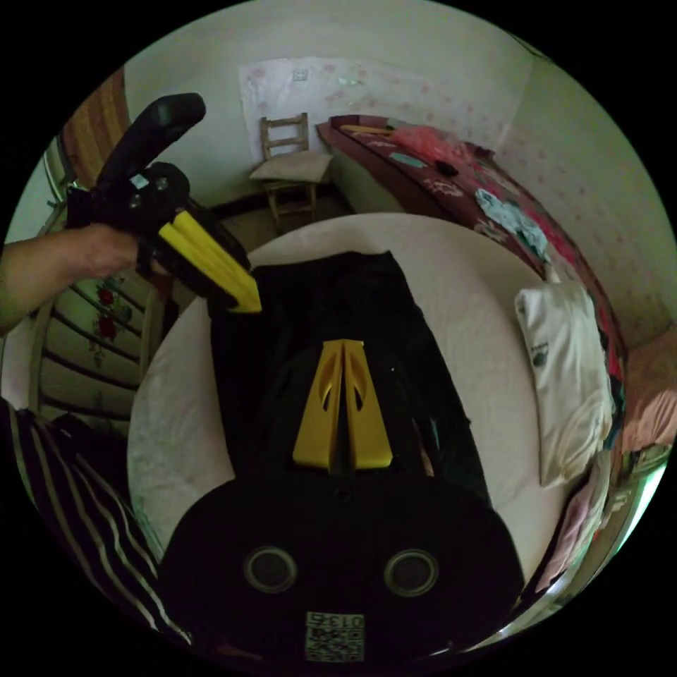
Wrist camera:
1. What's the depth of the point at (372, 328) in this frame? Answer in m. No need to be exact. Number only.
0.26
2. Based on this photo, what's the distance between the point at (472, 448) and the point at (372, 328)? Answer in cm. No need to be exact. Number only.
22
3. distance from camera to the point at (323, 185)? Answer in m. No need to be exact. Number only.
1.57
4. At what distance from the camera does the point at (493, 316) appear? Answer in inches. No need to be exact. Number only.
12
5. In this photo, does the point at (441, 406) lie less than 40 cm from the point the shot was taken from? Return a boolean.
True
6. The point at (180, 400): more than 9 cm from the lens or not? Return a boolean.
True
